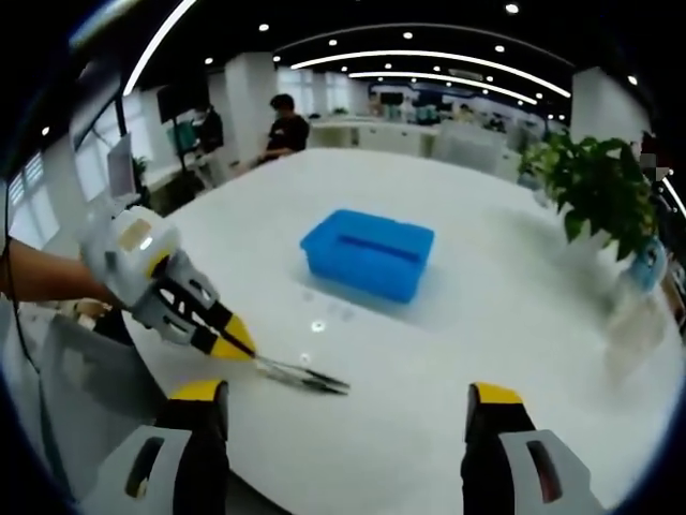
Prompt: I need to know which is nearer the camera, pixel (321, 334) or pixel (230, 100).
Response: Between pixel (321, 334) and pixel (230, 100), the lens is nearest to pixel (321, 334).

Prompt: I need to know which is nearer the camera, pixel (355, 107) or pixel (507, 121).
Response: Between pixel (355, 107) and pixel (507, 121), the lens is nearest to pixel (507, 121).

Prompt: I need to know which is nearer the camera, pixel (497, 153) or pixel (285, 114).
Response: Between pixel (497, 153) and pixel (285, 114), the lens is nearest to pixel (497, 153).

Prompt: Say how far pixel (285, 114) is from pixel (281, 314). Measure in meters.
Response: From pixel (285, 114) to pixel (281, 314) it is 2.09m.

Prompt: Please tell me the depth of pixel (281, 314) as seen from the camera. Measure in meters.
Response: The distance between the lens and pixel (281, 314) is 0.29m.

